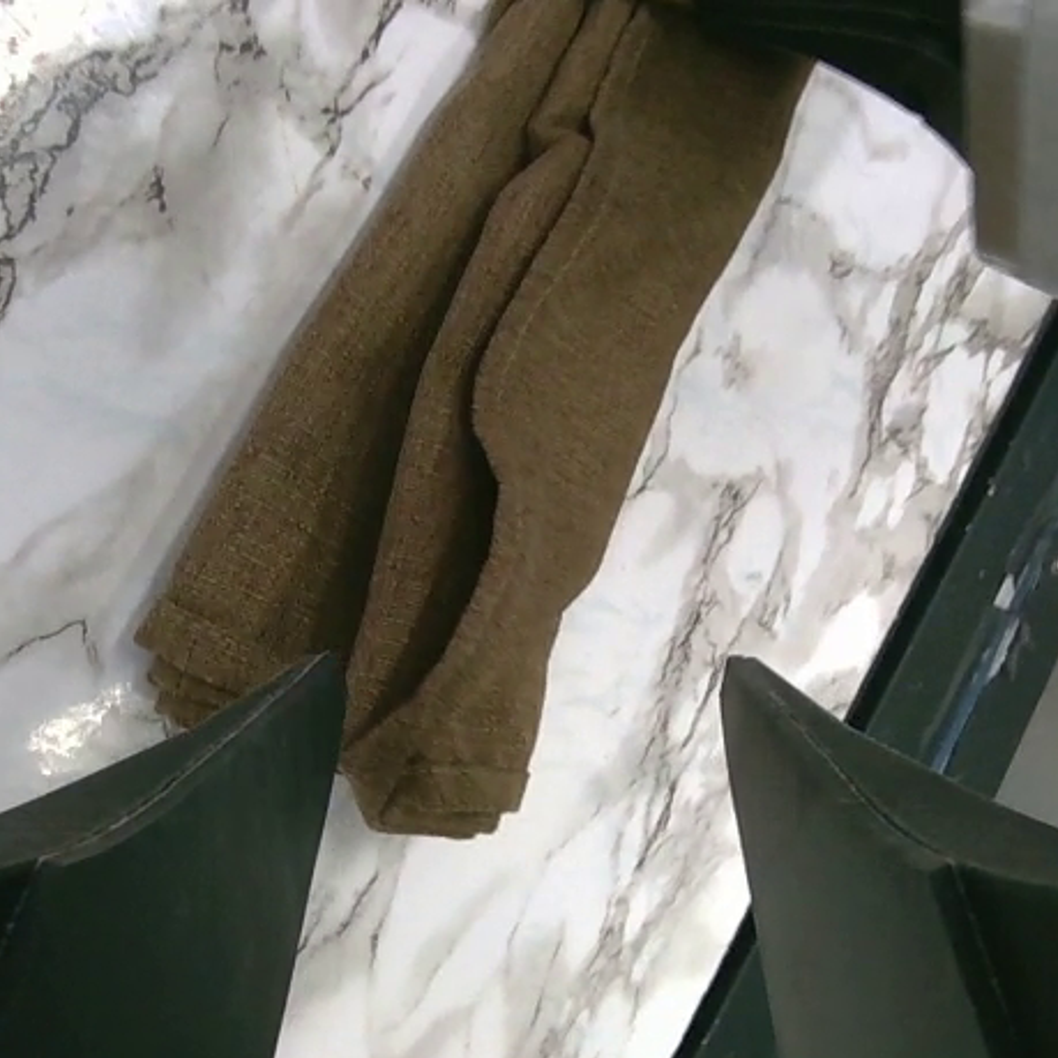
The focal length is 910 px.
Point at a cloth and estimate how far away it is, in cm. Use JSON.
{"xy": [411, 512], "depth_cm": 18.2}
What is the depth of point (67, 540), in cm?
17.0
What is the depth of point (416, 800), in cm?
17.3
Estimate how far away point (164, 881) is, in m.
0.08
